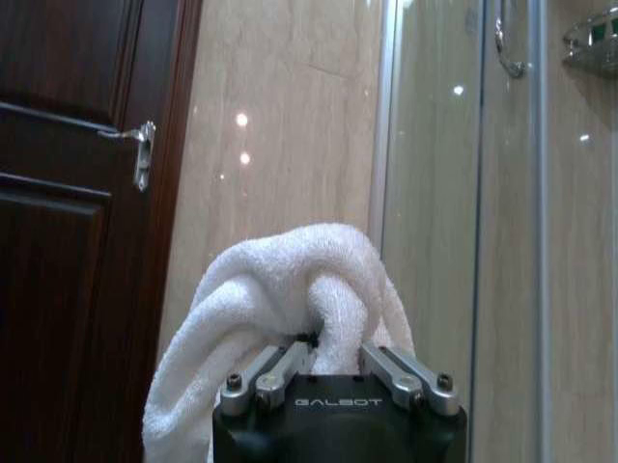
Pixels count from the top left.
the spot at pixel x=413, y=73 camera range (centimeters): 90.1
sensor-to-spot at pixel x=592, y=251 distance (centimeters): 98.7
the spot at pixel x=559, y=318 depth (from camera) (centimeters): 94.4
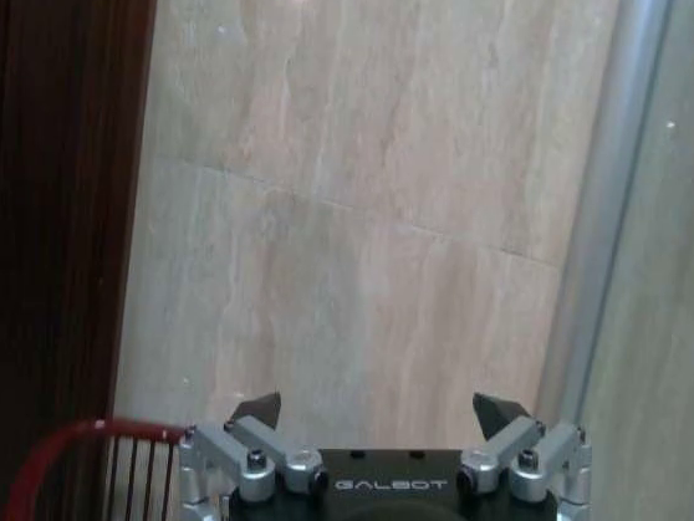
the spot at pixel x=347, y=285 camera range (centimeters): 46.8
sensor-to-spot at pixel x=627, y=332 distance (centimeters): 48.9
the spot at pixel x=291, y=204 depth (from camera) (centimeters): 45.4
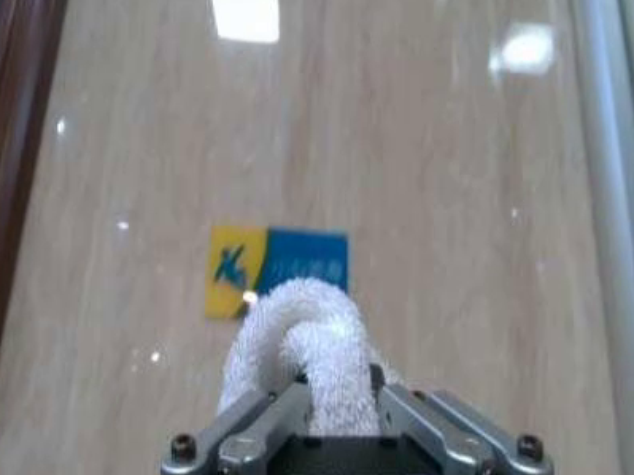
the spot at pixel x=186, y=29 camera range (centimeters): 50.9
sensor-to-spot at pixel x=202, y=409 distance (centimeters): 42.7
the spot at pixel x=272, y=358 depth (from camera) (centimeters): 19.4
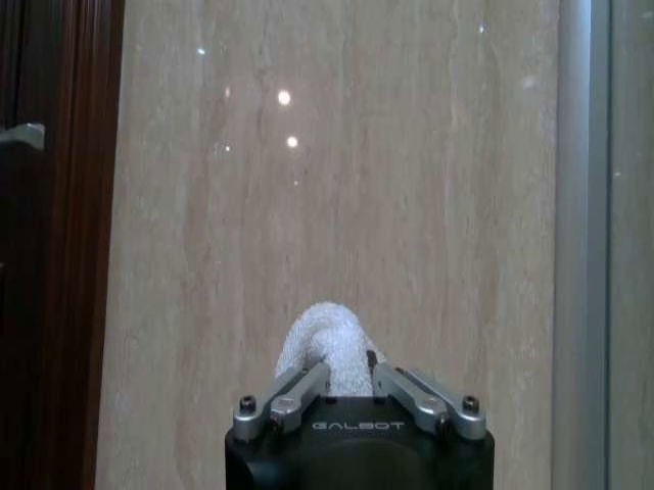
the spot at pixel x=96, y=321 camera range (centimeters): 34.8
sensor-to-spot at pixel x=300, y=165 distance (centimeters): 38.9
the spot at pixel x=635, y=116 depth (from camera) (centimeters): 35.5
